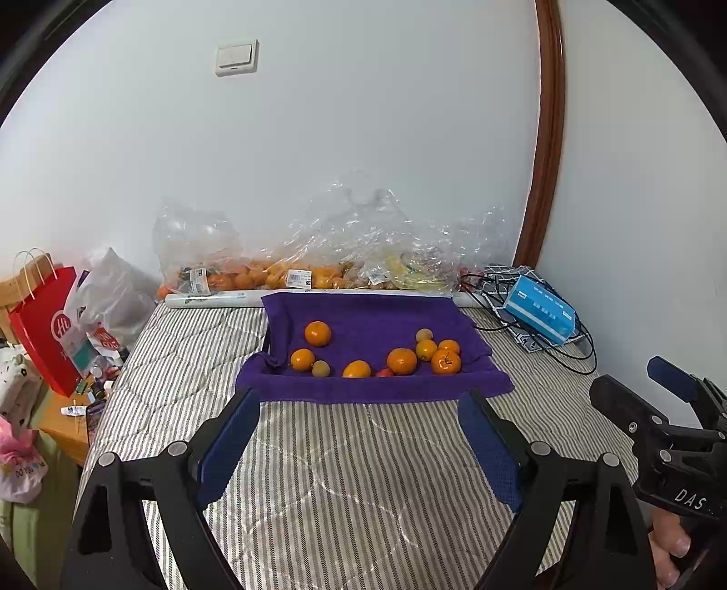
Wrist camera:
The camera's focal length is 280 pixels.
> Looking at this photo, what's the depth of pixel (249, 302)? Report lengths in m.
That's 0.51 m.
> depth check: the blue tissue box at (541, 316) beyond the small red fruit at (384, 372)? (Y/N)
Y
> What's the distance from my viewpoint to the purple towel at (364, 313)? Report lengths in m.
Looks like 0.51 m.
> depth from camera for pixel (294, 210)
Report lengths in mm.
Estimated at 567 mm.
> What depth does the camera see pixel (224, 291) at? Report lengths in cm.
Its depth is about 50 cm.
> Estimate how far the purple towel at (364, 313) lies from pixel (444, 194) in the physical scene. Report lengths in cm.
Looks like 37 cm.
